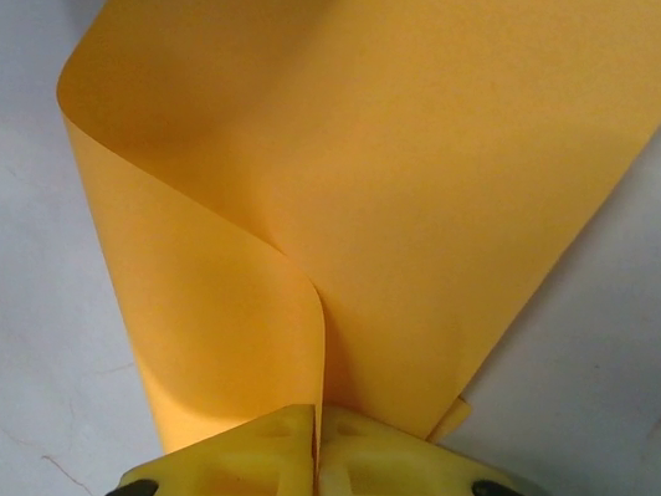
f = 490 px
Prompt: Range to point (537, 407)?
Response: around 7.0 cm

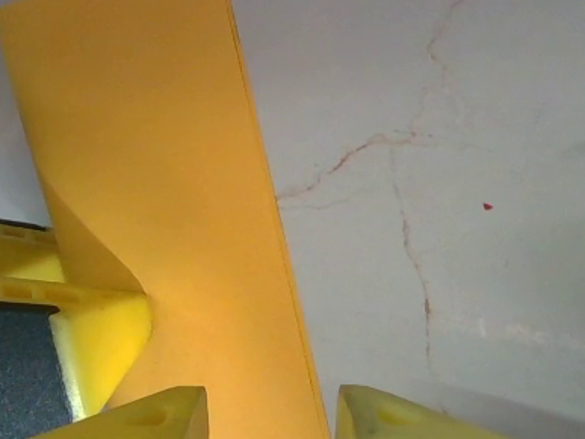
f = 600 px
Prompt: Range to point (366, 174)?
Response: around 12.1 cm

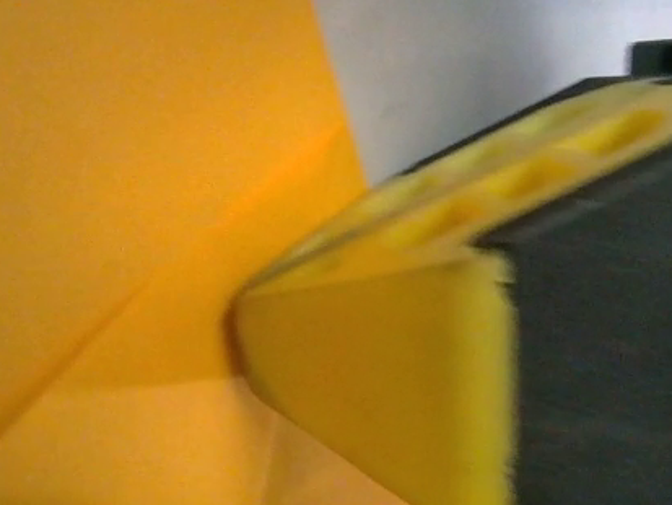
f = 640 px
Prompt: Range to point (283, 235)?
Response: around 9.3 cm

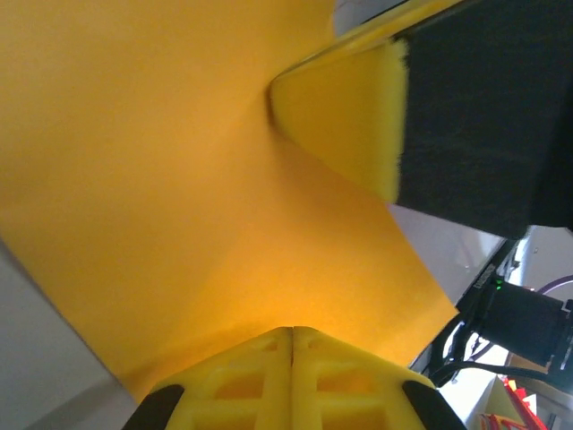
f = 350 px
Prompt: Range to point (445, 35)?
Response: around 6.2 cm

